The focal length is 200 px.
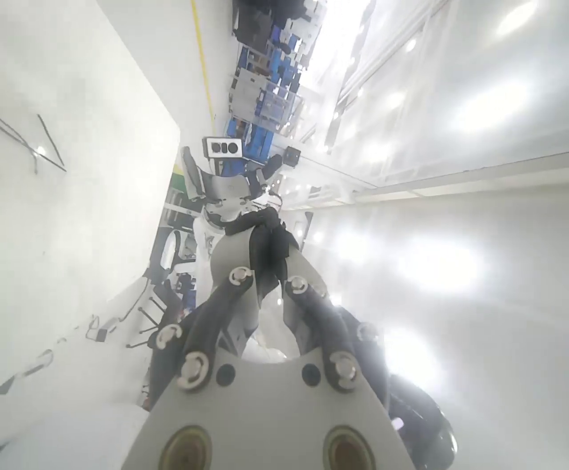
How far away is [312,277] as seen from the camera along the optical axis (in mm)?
103

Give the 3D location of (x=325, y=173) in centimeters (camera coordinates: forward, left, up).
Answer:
(483.8, -125.9, 145.6)

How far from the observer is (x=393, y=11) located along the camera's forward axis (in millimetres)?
4770

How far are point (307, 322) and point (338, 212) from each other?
578.7 centimetres

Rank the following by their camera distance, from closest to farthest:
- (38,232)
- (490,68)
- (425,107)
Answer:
(38,232)
(490,68)
(425,107)

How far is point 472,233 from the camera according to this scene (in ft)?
7.499

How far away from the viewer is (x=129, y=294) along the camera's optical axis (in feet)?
7.067

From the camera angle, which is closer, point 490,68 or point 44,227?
point 44,227

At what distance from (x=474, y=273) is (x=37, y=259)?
301.8cm

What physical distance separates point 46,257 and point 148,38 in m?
1.872

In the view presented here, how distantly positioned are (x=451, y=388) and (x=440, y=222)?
1946 millimetres

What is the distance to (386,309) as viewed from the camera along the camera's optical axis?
3.121 metres

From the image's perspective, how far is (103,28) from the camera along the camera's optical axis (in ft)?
1.025

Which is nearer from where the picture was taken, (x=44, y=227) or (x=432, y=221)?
(x=44, y=227)

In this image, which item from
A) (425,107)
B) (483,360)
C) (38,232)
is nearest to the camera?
(38,232)

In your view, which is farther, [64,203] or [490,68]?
[490,68]

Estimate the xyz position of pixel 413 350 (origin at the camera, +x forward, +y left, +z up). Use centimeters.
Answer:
(241.1, -170.0, -141.8)

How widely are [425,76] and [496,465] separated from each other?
5.316 m

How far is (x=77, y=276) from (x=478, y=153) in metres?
3.655

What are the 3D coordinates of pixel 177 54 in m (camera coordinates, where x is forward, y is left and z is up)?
(1.834, 0.891, 1.647)

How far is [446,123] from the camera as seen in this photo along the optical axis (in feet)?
9.663

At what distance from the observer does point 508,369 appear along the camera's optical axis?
1.673 m

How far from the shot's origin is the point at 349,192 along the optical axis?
484.4 cm
